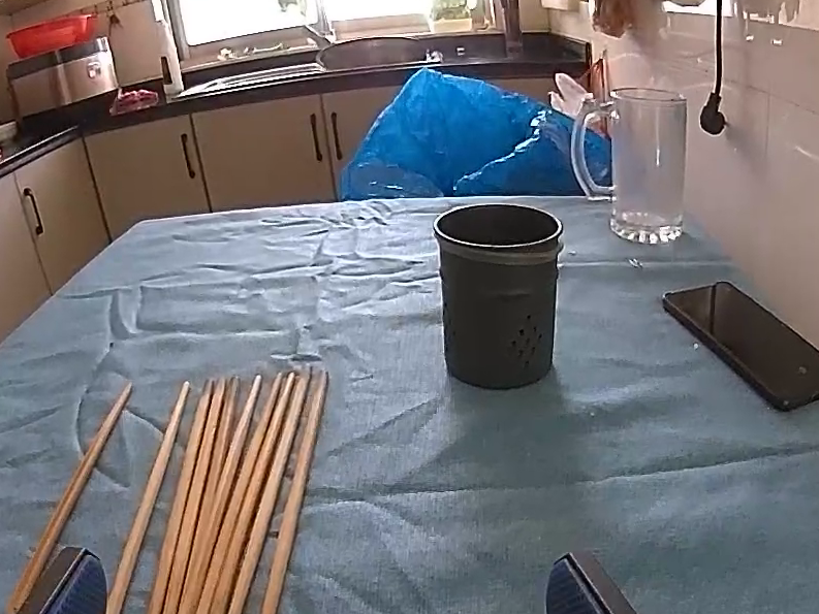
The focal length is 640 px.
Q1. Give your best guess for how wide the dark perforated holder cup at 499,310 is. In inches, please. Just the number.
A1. 2.9

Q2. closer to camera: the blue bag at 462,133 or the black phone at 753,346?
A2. black phone

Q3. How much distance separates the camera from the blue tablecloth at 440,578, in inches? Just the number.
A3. 11.0

